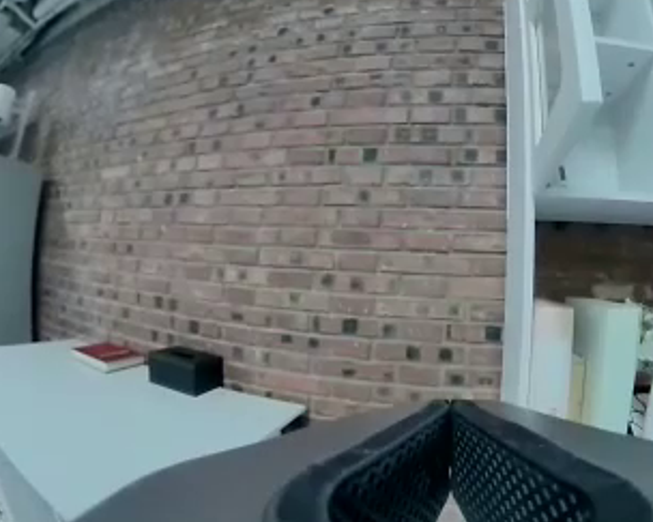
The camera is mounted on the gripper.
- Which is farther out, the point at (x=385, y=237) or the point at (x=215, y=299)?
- When the point at (x=385, y=237) and the point at (x=215, y=299) are compared by camera distance, the farther is the point at (x=215, y=299).
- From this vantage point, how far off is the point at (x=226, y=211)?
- The point at (x=226, y=211) lies at roughly 104.4 centimetres from the camera.
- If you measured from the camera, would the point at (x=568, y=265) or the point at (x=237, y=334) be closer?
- When the point at (x=568, y=265) and the point at (x=237, y=334) are compared by distance to the camera, the closer is the point at (x=568, y=265).
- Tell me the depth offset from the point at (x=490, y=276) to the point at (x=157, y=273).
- Measured from the camera, the point at (x=157, y=273) sits behind the point at (x=490, y=276) by 42.9 centimetres.
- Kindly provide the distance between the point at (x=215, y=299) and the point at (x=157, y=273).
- The estimated distance from the point at (x=157, y=273) to the point at (x=215, y=299) is 27.4 centimetres.
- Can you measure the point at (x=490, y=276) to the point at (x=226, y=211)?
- A string stretched from the point at (x=490, y=276) to the point at (x=226, y=211) would measure 79.6 centimetres.
